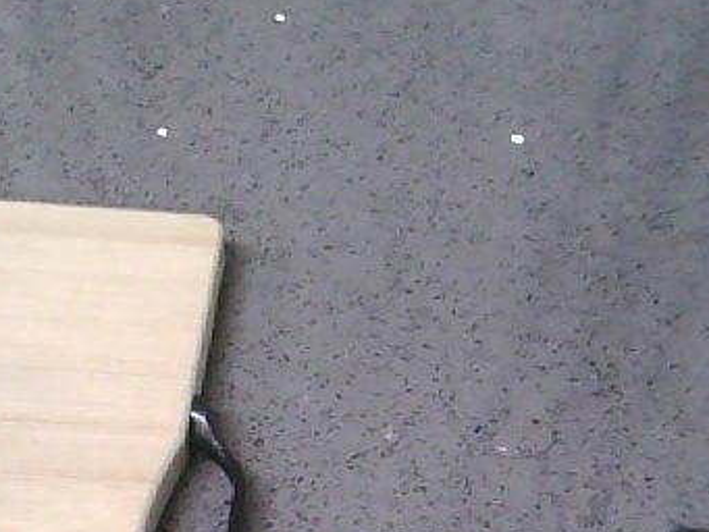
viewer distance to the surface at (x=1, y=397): 31.9cm
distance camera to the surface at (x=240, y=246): 39.6cm
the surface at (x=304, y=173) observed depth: 42.7cm
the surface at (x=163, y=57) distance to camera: 47.8cm
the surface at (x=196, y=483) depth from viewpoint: 32.1cm
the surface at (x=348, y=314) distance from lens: 37.4cm
